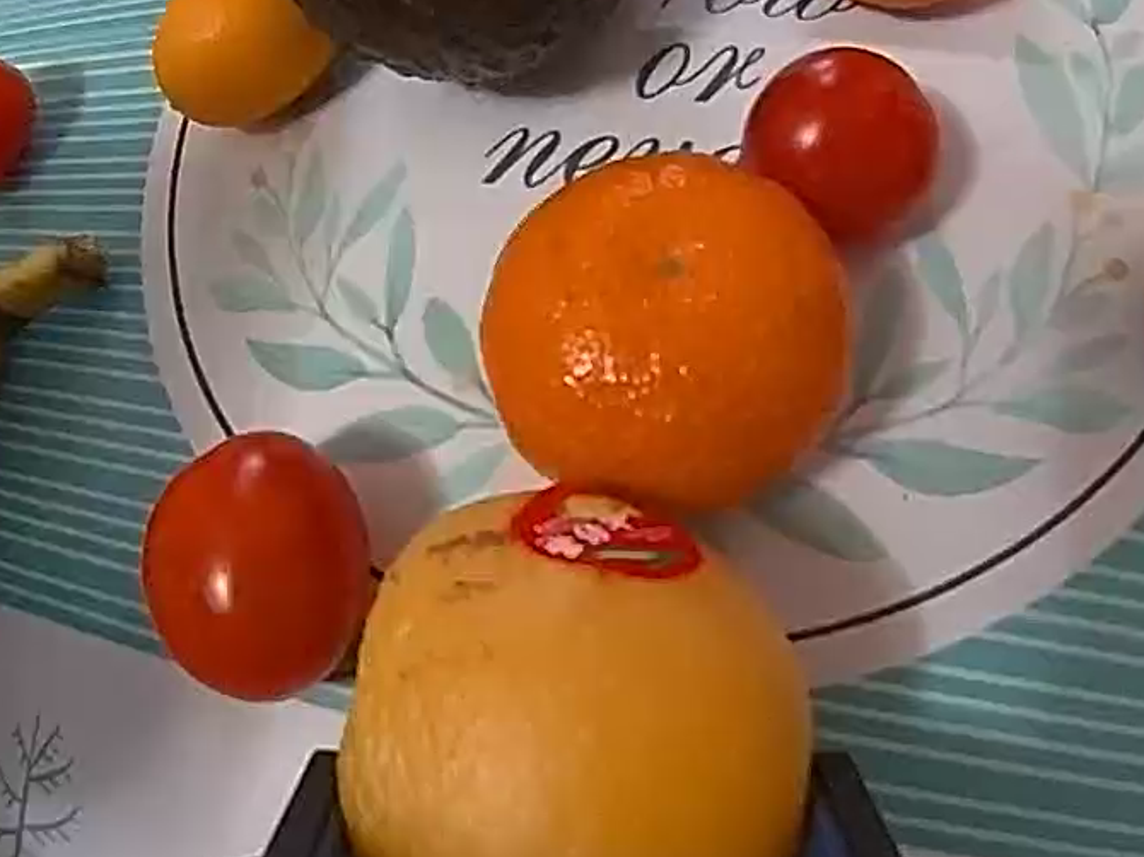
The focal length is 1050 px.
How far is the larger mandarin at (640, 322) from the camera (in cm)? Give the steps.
Real size ~ 4.5 cm
Edges: (486, 286), (850, 372)
Size in pixels = sqrt((850 - 486)**2 + (372 - 286)**2) = 374 px
Distance = focal length * real size / size in pixels = 1050 * 4.5 / 374 = 12.6 cm
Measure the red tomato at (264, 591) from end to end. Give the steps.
Real size ~ 3.6 cm
Edges: (216, 446), (298, 692)
Size in pixels = sqrt((298 - 216)**2 + (692 - 446)**2) = 259 px
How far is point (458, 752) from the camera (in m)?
0.097
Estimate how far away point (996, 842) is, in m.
0.125
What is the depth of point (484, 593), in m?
0.103
